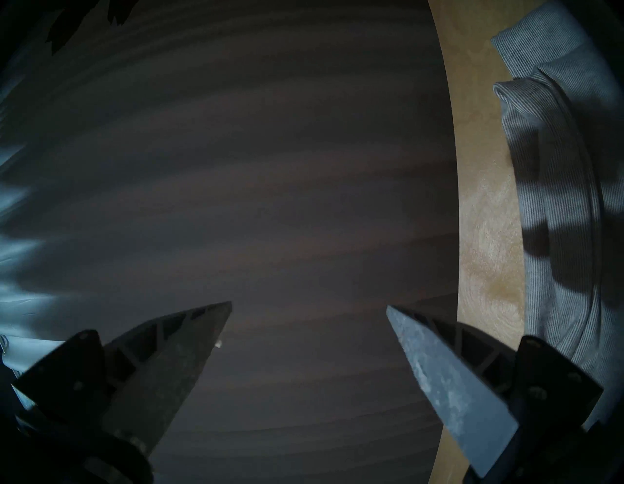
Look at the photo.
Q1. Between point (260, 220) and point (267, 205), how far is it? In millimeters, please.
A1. ~49 millimetres.

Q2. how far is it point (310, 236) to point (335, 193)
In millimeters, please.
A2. ~145 millimetres.

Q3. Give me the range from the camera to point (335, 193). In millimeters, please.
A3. ~692 millimetres.

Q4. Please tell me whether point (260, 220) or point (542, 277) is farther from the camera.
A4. Point (260, 220).

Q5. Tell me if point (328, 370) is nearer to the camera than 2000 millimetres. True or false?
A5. True.

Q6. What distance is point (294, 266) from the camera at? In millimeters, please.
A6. ~723 millimetres.

